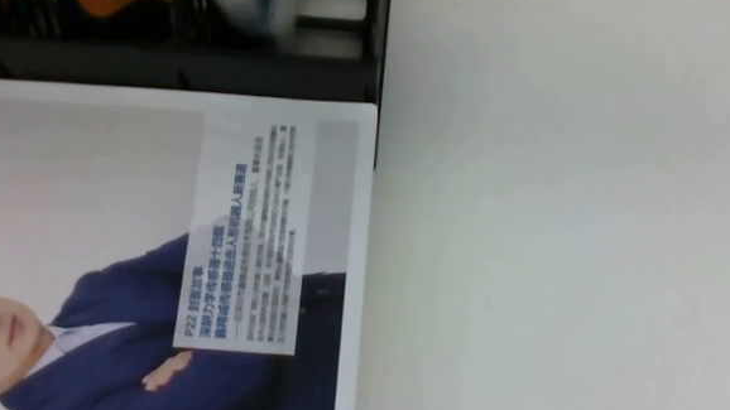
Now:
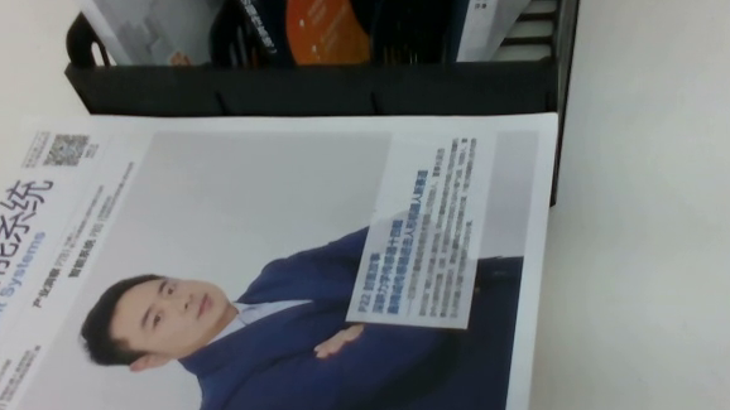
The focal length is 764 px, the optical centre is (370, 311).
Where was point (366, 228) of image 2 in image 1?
[186, 236]
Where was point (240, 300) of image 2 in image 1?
[55, 323]
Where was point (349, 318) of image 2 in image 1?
[176, 344]
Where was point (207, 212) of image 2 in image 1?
[1, 209]
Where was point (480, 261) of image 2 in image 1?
[304, 278]
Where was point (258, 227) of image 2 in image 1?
[64, 231]
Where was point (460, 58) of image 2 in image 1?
[274, 20]
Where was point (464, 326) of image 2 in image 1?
[291, 351]
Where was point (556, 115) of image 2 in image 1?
[375, 105]
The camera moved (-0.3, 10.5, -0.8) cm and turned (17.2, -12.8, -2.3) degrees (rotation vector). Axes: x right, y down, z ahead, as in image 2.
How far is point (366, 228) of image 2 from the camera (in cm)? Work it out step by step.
Match in image 1: (186, 236)
Lens distortion: small
Without the rotation = (186, 236) rotated by (-17.2, 12.8, 2.3) degrees = (358, 464)
Parallax in y = 464 − 228 = 236 px
Pixels from centre = 464 − 311 = 153 px
Depth = (focal length × move down − pixels from centre × move ahead) ÷ parallax = (764 × 10.5 − 153 × (-0.8)) ÷ 236 = (8022 − (-122.4)) ÷ 236 = 8144.4 ÷ 236 = 34.5 cm
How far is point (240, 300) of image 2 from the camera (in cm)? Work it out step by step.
Match in image 1: (55, 323)
Lens distortion: small
Without the rotation = (55, 323) rotated by (-17.2, 12.8, 2.3) degrees = (227, 544)
Parallax in y = 544 − 300 = 244 px
Pixels from centre = 544 − 311 = 233 px
Depth = (focal length × move down − pixels from centre × move ahead) ÷ parallax = (764 × 10.5 − 233 × (-0.8)) ÷ 244 = (8022 − (-186.4)) ÷ 244 = 8208.4 ÷ 244 = 33.6 cm
